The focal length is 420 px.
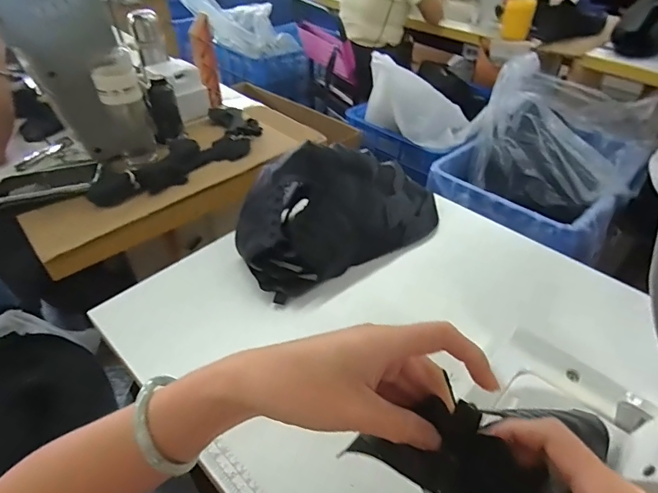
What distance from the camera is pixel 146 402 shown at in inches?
10.20

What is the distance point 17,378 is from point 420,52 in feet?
7.401

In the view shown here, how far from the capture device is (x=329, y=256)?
1.810 ft

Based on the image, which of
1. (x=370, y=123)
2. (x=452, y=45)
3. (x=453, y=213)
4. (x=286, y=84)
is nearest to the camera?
(x=453, y=213)

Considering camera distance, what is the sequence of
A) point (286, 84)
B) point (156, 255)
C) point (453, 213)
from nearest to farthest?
1. point (453, 213)
2. point (156, 255)
3. point (286, 84)

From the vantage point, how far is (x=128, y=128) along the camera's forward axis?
2.500 ft

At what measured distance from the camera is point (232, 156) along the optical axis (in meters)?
0.795

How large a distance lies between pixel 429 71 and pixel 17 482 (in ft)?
5.374

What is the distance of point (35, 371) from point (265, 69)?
5.178 feet

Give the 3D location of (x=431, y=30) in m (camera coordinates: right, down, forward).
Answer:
(0.394, -0.825, 1.603)

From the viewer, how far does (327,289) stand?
1.831ft

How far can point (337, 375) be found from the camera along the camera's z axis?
0.230m

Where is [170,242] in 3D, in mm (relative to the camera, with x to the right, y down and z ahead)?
(-311, -8, 830)

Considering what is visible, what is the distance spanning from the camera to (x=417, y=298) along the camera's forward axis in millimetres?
554

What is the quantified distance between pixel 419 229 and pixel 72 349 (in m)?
0.536

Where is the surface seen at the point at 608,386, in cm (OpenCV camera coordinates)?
(28.6, 14.3, 42.6)

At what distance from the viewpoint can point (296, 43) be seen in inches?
78.33

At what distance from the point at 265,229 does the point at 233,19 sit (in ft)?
5.375

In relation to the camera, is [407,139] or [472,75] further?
[472,75]

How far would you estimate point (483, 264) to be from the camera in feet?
1.908

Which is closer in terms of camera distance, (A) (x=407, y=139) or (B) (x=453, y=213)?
(B) (x=453, y=213)

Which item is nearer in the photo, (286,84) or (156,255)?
(156,255)

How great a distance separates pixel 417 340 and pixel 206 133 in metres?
0.795
